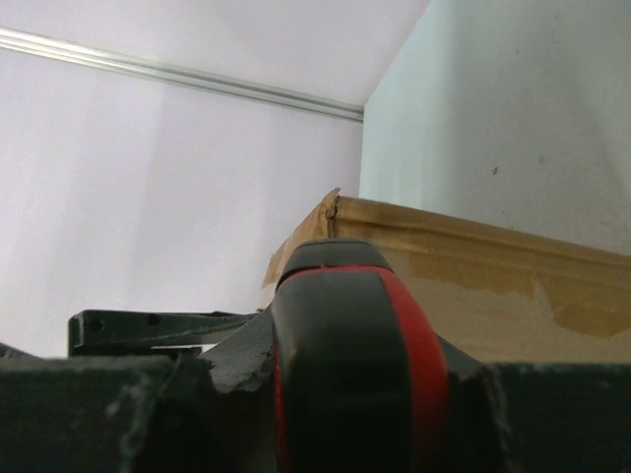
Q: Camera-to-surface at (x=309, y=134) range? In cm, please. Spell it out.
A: one hundred one centimetres
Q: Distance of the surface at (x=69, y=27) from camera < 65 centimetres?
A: no
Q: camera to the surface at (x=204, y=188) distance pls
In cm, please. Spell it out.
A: ninety-two centimetres
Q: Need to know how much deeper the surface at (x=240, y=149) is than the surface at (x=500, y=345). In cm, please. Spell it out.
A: seventy-four centimetres
